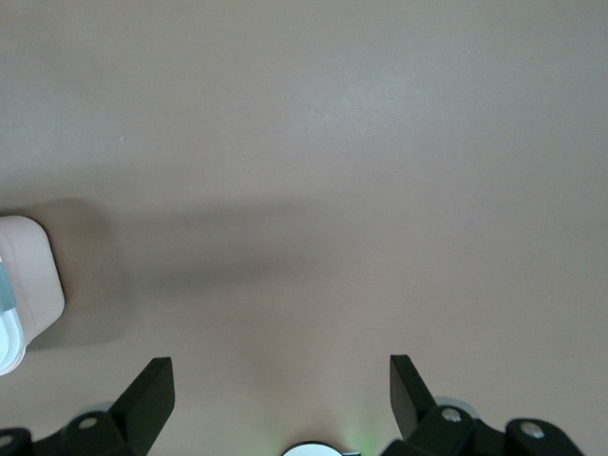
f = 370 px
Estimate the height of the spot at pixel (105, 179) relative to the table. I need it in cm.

About 0.0 cm

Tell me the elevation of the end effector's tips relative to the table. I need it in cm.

About 45.4 cm

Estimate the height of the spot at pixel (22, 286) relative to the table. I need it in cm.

About 11.3 cm

